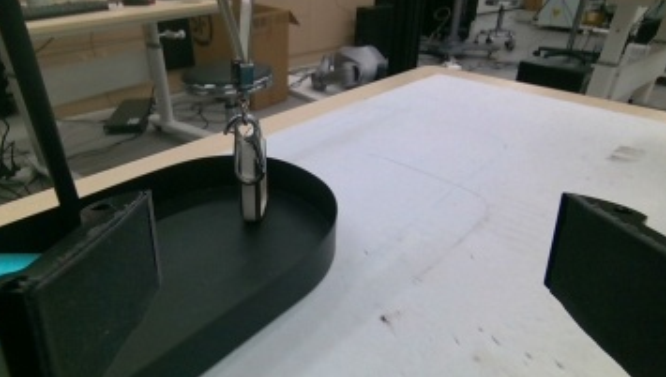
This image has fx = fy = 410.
Question: Which of the point at (107,100) and the tag at pixel (250,180) is at the front, depth-wise?
Answer: tag at pixel (250,180)

Question: Order the point at (576,10) and the point at (404,45) by distance to the camera: which is closest?
Answer: point at (404,45)

Question: what's the real distance the tag at pixel (250,180) to the point at (186,0)
[feet]
Answer: 5.1

Question: How far is the point at (394,137) from where the picture was taken in feet?
Answer: 1.5

Question: I'd like to know which is nearer the camera: the point at (276,72) or the point at (186,0).
Answer: point at (186,0)

Question: Distance of the point at (462,241) from the lens in feet?
Answer: 1.0

Question: Could you work out the distance between the point at (462,241) and the point at (107,100) in feet?
Answer: 8.4

Question: How much is the distance from the point at (394,137) to the point at (576,10) in feet?
Answer: 14.5

